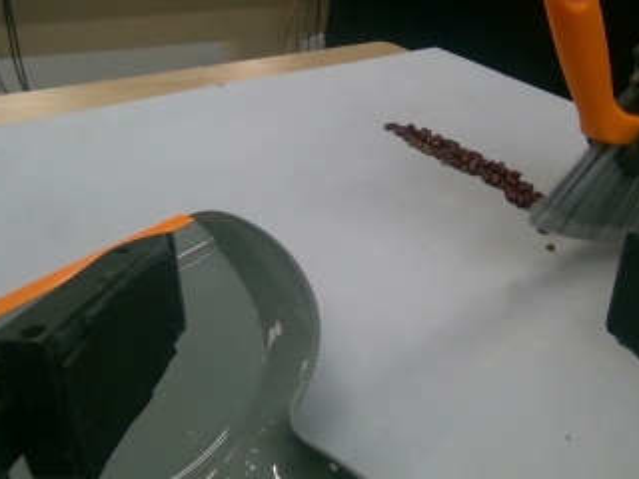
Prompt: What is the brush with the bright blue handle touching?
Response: The brush's handle is orange, not blue, and its bristles are at the end of the line of beans.

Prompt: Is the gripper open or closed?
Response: It is open.

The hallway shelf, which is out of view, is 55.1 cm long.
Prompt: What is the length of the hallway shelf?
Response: 55.1 cm

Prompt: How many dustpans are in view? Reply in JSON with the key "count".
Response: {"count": 1}

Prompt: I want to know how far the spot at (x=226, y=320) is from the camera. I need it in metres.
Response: 0.218 meters.

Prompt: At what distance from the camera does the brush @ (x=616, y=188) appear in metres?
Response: 0.241 meters.

